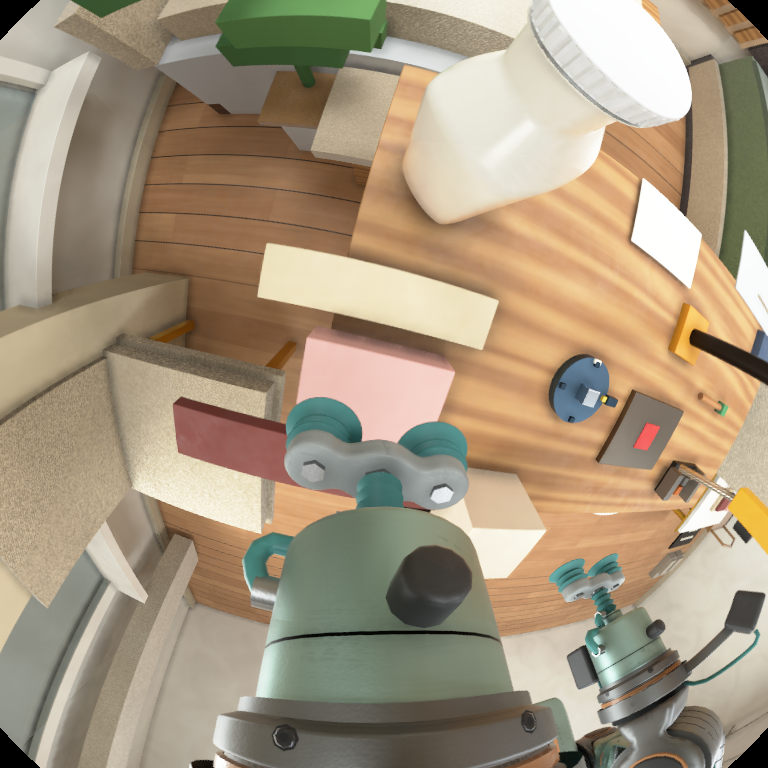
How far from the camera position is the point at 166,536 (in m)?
1.708

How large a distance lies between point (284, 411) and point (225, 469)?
0.528 m

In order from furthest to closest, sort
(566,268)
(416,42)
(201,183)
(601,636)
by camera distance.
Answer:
(201,183) → (416,42) → (566,268) → (601,636)

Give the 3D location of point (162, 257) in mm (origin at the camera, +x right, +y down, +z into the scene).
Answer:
(-954, -545, 1022)

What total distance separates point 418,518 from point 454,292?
342 millimetres

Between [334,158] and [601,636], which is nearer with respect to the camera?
[601,636]

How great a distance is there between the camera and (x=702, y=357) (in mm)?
428

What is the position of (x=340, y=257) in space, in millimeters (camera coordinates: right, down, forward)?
(-51, -149, 344)

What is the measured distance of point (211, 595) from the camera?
209.5 cm

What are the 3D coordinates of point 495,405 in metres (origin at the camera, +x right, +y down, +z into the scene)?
(0.170, 0.033, 0.453)

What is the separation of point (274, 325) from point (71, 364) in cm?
77.9

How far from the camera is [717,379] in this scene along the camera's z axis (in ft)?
1.484

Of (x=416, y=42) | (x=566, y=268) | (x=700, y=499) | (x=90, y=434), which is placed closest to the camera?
(x=566, y=268)

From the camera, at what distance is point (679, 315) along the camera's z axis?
39.1 cm

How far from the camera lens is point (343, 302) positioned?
366 millimetres

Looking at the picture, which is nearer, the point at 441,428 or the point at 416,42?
the point at 441,428

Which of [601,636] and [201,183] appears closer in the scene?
[601,636]

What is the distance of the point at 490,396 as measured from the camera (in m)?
0.447

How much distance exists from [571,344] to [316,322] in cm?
95.4

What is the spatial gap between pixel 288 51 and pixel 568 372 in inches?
31.07

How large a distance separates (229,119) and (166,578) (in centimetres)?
243.4

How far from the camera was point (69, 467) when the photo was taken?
52.0cm

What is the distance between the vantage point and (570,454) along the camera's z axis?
50.2 centimetres
